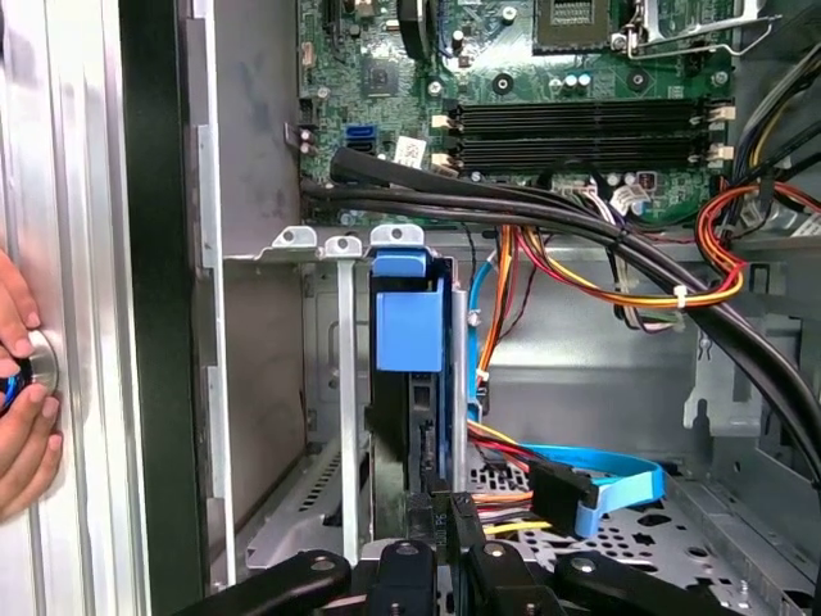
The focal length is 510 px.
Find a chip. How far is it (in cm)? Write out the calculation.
Position in the image: (571, 26)
Edges: (535, 26), (609, 26)
Size in the image = 609 - 535 = 74 px
Real size: about 4.1 cm
Distance = focal length * real size / size in the image = 510 * 4.1 / 74 = 28.3 cm
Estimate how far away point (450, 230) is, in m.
0.305
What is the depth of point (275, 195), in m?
0.275
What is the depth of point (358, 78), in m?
0.298
